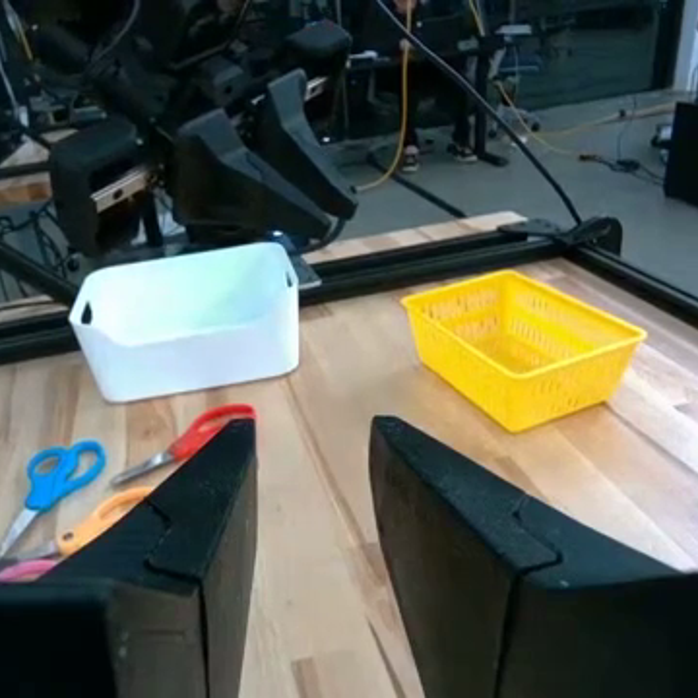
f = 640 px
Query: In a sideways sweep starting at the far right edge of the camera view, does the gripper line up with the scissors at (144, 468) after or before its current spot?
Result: After
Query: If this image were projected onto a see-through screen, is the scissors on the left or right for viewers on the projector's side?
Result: Left
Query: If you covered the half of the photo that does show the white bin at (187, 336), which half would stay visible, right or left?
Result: Right
